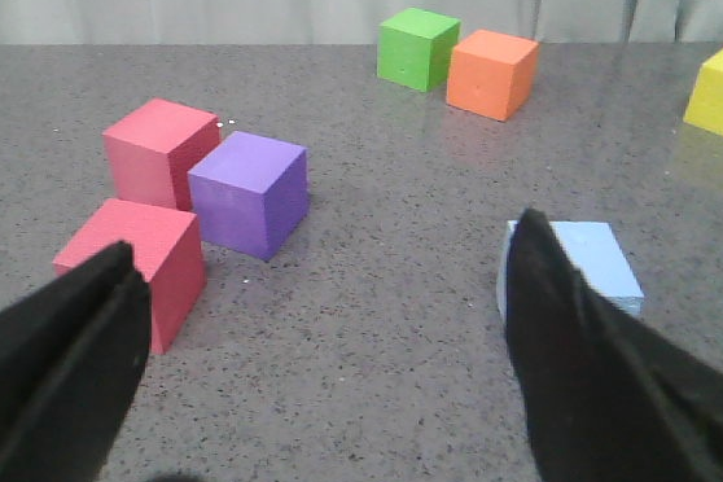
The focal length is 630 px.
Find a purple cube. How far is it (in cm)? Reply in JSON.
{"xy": [248, 192], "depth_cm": 41.6}
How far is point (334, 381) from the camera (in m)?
0.36
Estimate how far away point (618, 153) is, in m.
0.55
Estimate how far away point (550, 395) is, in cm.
9.7
